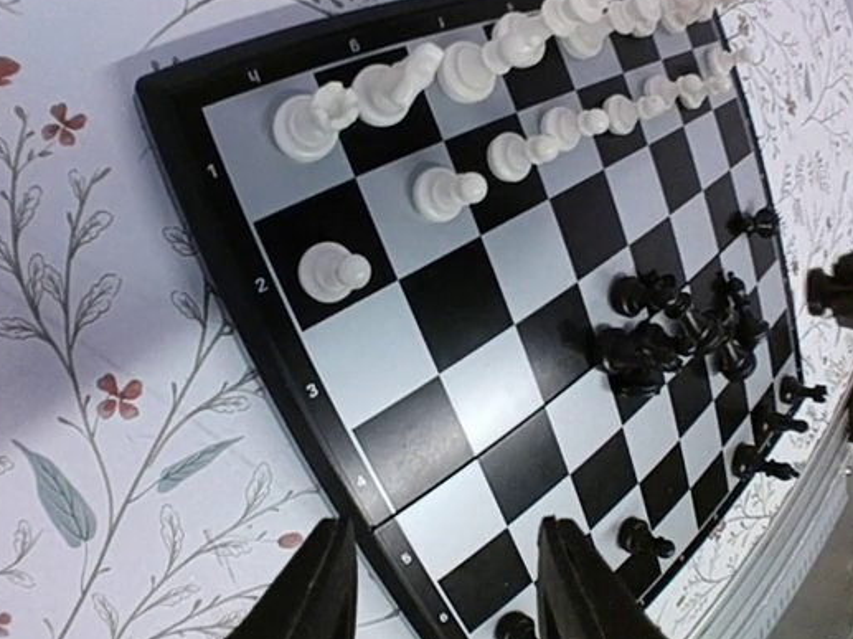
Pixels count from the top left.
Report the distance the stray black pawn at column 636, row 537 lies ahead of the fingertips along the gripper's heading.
76 mm.
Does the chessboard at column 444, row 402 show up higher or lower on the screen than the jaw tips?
Higher.
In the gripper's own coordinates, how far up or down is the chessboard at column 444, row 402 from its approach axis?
Down by 24 mm.
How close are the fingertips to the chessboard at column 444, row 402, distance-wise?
74 mm.
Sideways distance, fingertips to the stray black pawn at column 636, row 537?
Right by 80 mm.
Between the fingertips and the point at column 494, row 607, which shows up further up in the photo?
The fingertips.
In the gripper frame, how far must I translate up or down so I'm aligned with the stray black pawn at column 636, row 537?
Down by 110 mm.
